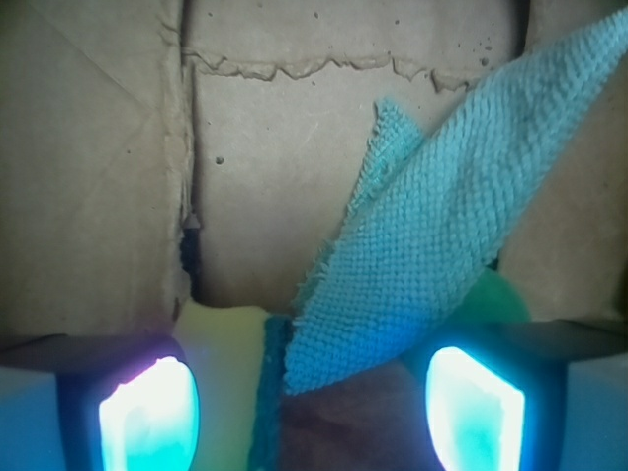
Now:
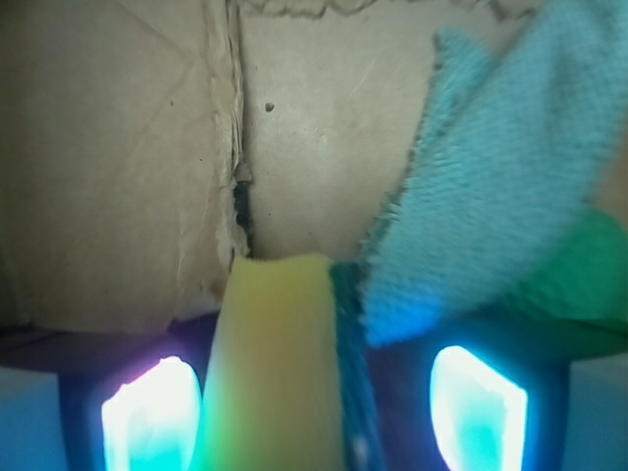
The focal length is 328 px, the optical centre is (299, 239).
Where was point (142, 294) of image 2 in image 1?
[97, 324]
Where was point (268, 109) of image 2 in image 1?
[218, 162]
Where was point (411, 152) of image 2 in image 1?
[347, 208]
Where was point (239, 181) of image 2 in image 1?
[188, 229]
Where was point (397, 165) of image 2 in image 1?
[334, 217]
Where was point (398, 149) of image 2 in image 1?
[334, 205]
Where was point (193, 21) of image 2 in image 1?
[151, 73]
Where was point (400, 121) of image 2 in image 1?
[337, 180]
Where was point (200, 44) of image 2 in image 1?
[157, 96]
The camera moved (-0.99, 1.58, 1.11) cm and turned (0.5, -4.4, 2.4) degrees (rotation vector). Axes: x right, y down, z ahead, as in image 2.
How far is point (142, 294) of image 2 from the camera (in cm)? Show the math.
In image 1: (97, 324)
Lens distortion: too large to triangulate
Estimated depth ≈ 10.5 cm
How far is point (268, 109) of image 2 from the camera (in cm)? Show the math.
In image 1: (218, 162)
Lens distortion: small
With the camera's turn undone = (218, 162) rotated by (-0.5, 4.4, -2.4) degrees = (241, 169)
Shift in y = 169 - 109 = 60 px
Pixels from centre = 169 - 239 = -70 px
Depth = (focal length × move down - pixels from centre × move ahead) / shift = (328 × 1.58 - (-70) × 1.11) / 60 = (518.24 - (-77.7)) / 60 = 595.94 / 60 = 9.9 cm
